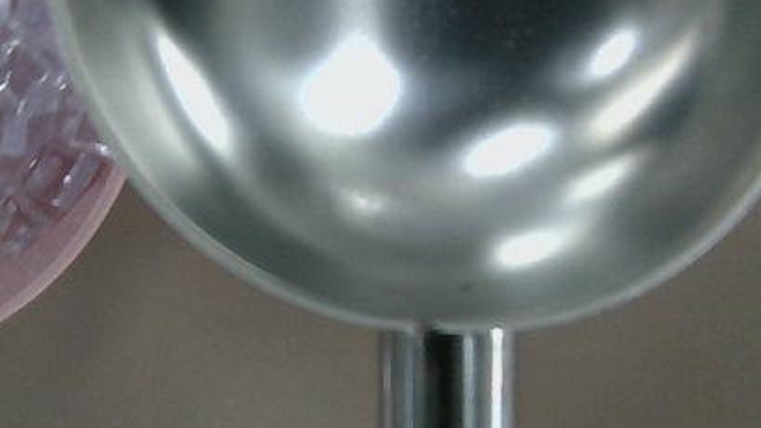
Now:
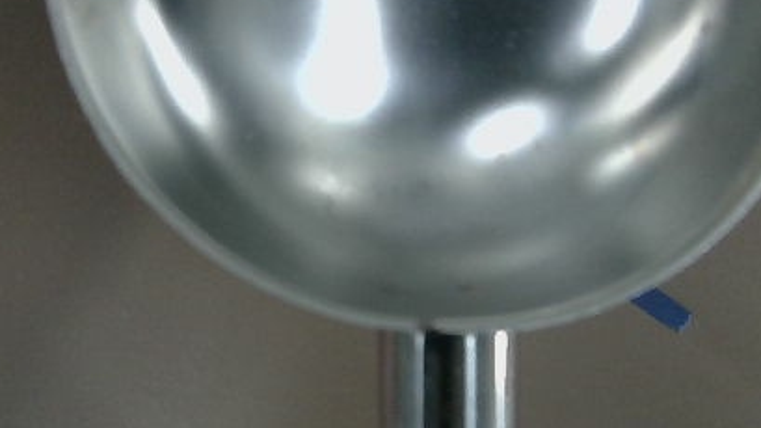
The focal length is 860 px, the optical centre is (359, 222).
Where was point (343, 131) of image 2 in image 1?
moved
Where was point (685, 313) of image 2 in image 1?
out of view
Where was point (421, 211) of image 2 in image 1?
moved
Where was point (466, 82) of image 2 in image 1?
moved
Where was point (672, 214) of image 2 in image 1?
moved
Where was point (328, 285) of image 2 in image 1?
moved
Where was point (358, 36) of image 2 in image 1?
moved
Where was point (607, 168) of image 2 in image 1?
moved
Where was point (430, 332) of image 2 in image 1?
moved
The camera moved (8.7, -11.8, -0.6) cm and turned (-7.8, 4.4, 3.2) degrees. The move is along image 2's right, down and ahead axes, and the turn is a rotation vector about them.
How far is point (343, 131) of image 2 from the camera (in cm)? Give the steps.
Same point in image 1: it moved, so can't triangulate
Depth by eye ≈ 11.8 cm
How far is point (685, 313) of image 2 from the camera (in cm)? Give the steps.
Same point in image 1: out of view, so can't triangulate
Depth by eye ≈ 32.5 cm
